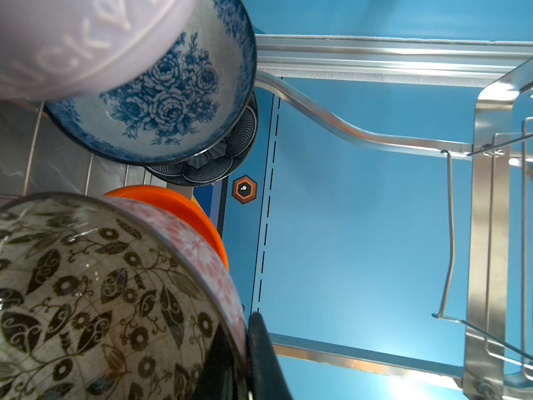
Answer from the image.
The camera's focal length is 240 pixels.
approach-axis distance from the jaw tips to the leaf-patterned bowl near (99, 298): 2 cm
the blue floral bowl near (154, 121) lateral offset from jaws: 6 cm left
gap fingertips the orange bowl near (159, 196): 9 cm
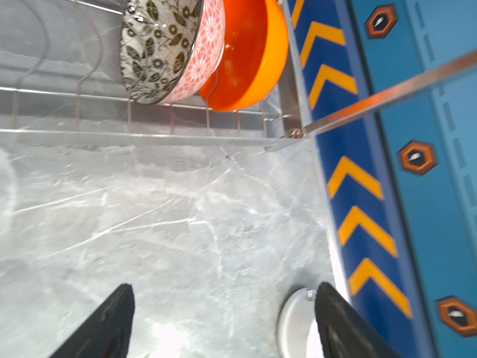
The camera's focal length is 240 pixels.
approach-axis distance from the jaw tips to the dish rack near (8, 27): 17 cm
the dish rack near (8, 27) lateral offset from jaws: 19 cm left
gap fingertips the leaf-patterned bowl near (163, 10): 24 cm
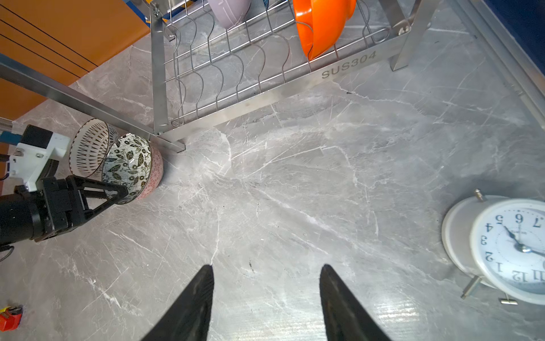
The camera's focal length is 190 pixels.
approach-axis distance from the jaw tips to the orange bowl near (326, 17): 19 cm
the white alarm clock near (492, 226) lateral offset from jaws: 21 cm right
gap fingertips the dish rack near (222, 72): 37 cm
